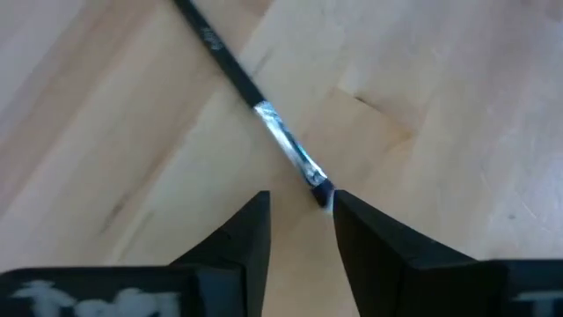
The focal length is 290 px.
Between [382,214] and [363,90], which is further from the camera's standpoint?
[363,90]

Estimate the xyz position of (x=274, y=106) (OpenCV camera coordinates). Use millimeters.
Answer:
(-2, -22, 124)

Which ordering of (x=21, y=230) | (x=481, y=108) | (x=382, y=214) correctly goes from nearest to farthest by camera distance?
(x=382, y=214)
(x=21, y=230)
(x=481, y=108)

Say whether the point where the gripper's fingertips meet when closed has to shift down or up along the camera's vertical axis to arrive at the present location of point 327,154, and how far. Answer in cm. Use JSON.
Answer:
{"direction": "up", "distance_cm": 1.9}

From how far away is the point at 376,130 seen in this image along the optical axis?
0.13 metres

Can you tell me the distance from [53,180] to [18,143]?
0.069 ft

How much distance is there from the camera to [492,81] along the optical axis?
135 millimetres

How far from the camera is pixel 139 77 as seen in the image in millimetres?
122

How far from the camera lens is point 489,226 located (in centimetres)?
12.2

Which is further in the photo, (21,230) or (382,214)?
(21,230)

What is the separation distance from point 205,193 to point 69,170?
5.5 cm

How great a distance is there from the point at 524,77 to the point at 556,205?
0.200 ft

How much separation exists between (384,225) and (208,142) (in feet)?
0.25

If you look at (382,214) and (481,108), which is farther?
(481,108)

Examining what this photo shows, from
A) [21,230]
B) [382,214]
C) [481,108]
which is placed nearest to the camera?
[382,214]

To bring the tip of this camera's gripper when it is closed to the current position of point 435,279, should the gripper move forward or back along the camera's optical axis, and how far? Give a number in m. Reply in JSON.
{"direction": "back", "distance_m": 0.059}

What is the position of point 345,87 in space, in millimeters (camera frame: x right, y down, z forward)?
(30, -31, 129)

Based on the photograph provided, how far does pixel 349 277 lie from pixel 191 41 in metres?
0.11

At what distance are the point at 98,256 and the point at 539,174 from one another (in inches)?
7.51

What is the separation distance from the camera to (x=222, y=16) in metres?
0.13

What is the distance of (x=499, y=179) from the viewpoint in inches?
4.97

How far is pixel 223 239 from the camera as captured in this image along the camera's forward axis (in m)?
0.07

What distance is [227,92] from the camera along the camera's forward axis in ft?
0.41

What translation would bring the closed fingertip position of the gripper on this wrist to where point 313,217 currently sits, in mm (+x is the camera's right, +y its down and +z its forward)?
(3, 6, 8)

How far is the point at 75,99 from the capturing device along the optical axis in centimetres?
11.9

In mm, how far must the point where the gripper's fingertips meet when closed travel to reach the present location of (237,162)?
33

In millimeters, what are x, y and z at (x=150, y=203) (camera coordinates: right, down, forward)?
(-51, 19, 114)
